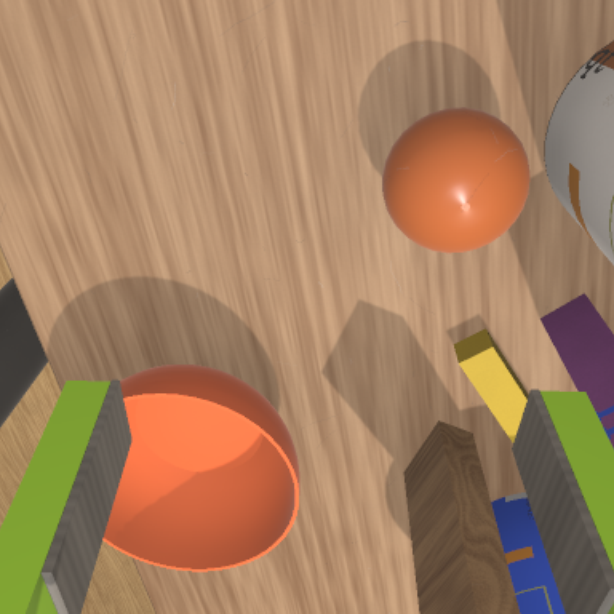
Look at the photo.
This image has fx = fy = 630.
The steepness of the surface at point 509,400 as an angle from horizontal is 0°.
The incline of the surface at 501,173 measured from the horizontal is 36°.
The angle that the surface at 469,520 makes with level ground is 90°.
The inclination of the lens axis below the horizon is 61°.
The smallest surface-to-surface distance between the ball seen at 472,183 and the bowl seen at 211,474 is 78 millimeters.
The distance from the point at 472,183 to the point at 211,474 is 173 millimeters.
